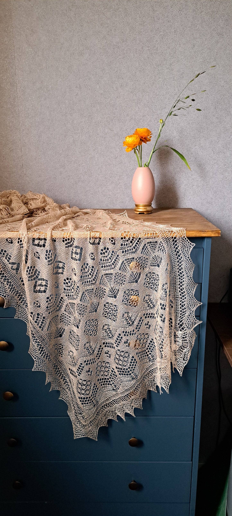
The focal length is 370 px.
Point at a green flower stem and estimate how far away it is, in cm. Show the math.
Position in the image: (168, 114)
Edges: (145, 163), (212, 66)
Size in the image = √((212 − 145)² + (163 − 66)²) = 118 px
Real size ≈ 41.6 cm
Distance = focal length × real size ÷ size in the image = 370 × 41.6 ÷ 118 = 130.4 cm
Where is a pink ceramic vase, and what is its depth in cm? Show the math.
Position in the image: (143, 190)
Edges: (143, 166), (143, 212)
Size in the image = 212 − 166 = 46 px
Real size ≈ 15.2 cm
Distance = focal length × real size ÷ size in the image = 370 × 15.2 ÷ 46 = 122.3 cm
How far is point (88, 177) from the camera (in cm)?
141.0
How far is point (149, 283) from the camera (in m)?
1.012
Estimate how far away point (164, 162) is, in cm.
138.9
